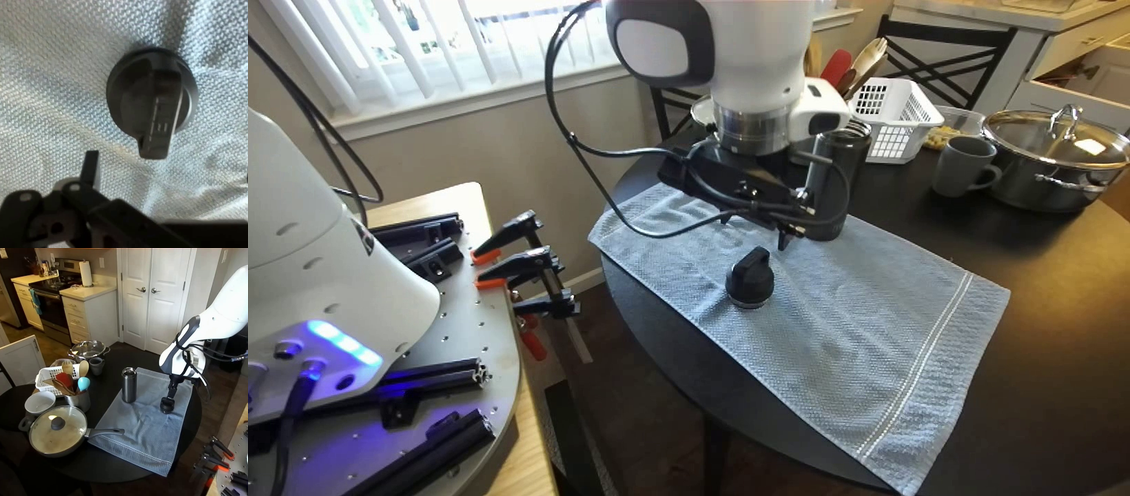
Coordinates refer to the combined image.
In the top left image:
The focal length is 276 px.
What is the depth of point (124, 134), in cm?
28.9
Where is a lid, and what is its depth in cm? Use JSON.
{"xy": [142, 94], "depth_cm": 19.6}
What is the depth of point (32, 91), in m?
0.262
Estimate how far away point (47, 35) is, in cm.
23.8
